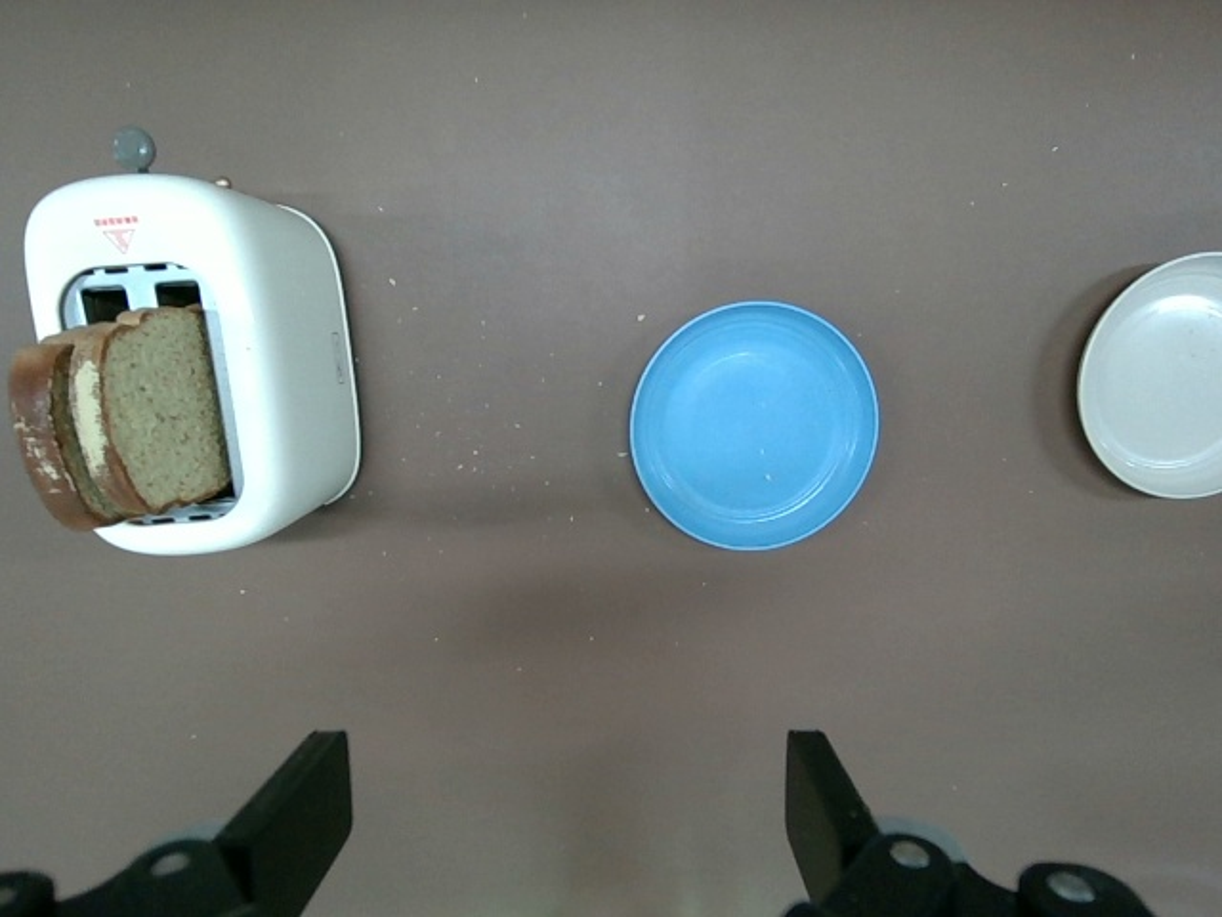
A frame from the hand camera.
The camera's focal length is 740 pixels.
### From this photo, how wide is the blue plate seen at 757,402?
a: 4.9 cm b: 7.8 cm c: 19.7 cm d: 12.4 cm
c

### Depth check: which is nearer the camera, the blue plate seen at 757,402 or the toaster seen at 117,243?
a: the blue plate b: the toaster
b

### Checking: how far is the bread slice seen at 142,392 from the toaster seen at 117,243?
a: 6.3 cm b: 9.6 cm c: 4.1 cm d: 14.6 cm
b

